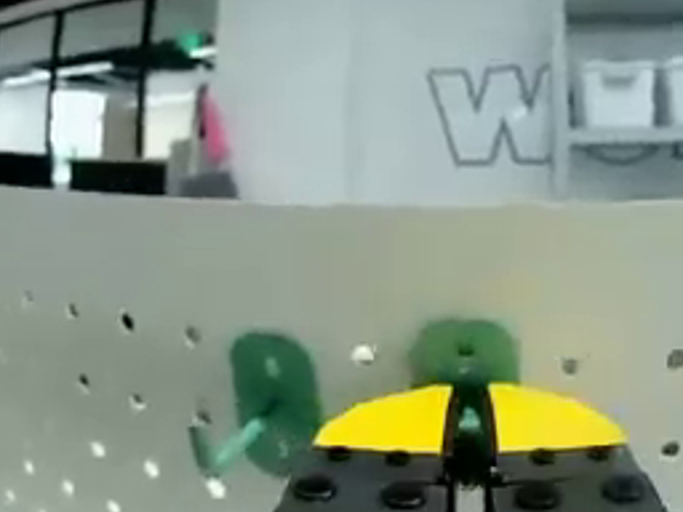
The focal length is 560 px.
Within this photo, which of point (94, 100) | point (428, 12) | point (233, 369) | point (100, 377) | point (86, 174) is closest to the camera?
point (233, 369)

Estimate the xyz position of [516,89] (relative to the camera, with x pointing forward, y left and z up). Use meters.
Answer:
(2.453, -0.806, 0.768)

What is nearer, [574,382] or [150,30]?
[574,382]

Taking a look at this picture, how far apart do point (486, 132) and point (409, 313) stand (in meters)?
2.551

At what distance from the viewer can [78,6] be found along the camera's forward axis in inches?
155.78

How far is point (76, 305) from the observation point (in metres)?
0.178

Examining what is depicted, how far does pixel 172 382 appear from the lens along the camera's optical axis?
0.548 ft

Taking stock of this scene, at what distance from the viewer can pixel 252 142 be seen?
2.743m

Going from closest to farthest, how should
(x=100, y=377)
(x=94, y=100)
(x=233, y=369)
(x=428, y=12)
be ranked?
(x=233, y=369) < (x=100, y=377) < (x=428, y=12) < (x=94, y=100)

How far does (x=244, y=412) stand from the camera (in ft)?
0.519

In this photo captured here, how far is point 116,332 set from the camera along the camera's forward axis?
0.173 m

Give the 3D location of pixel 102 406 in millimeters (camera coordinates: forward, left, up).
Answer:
(182, 84, -56)

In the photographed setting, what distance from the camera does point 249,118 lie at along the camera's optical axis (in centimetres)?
273.6

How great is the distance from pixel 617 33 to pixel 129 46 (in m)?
3.333

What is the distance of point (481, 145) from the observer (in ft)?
8.360

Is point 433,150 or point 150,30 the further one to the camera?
point 150,30

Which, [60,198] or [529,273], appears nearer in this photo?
[529,273]

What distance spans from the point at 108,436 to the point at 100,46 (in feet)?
14.576

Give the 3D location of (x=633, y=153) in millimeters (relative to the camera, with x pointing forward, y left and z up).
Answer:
(2219, -1276, 420)

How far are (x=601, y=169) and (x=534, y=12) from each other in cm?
82.3

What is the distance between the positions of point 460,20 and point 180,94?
2.060m

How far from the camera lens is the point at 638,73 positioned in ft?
5.571

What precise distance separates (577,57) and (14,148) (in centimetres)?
448.5
